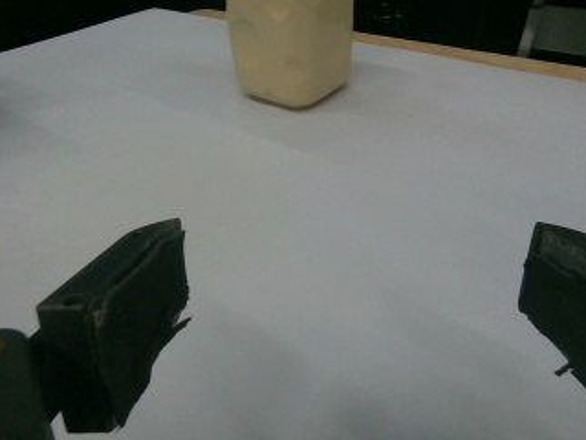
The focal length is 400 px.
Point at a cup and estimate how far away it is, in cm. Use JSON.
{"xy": [290, 50], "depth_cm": 29.5}
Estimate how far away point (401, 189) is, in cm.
24.5
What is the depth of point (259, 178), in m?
0.261
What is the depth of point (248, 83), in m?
0.339
